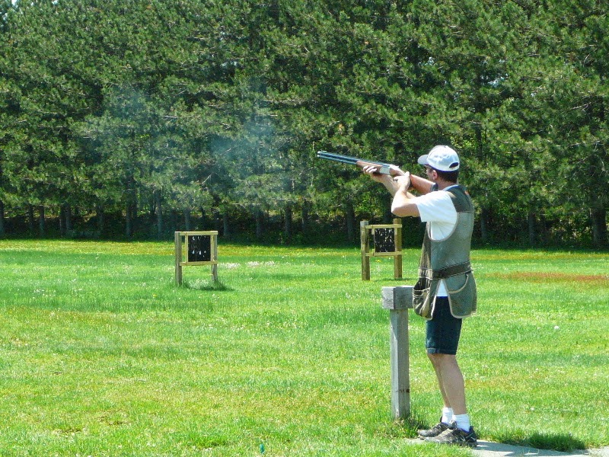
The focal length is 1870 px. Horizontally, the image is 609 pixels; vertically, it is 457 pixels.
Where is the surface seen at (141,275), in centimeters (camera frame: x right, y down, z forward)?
(-421, 121, 4834)

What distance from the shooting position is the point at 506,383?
59.6 ft

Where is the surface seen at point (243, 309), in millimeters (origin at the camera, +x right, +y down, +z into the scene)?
(-1025, 1374, 31625)

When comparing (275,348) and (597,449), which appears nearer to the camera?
(597,449)

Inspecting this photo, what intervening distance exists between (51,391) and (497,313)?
47.1 ft

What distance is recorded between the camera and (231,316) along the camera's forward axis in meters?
29.8

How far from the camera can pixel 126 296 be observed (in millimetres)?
35094

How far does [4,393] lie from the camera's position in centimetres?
1716

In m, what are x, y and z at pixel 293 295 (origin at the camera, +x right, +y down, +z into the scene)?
(-0.22, 1.31, 36.66)

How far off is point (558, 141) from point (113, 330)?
49.6 m

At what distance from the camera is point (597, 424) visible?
1402cm

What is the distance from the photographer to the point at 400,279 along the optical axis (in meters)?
43.9

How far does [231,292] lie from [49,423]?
75.7 ft

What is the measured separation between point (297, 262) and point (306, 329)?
116 feet

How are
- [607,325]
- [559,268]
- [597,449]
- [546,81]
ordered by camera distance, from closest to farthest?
[597,449] < [607,325] < [559,268] < [546,81]

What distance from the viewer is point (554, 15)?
253 ft

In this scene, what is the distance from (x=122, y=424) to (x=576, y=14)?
64.4m

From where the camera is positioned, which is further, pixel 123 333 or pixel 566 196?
pixel 566 196

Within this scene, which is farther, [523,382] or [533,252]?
[533,252]

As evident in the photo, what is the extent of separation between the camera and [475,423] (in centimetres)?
1402

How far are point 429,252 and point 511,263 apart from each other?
4690 cm

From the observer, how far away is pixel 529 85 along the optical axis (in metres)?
75.6

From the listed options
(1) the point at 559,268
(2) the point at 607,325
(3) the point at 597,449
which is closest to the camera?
(3) the point at 597,449
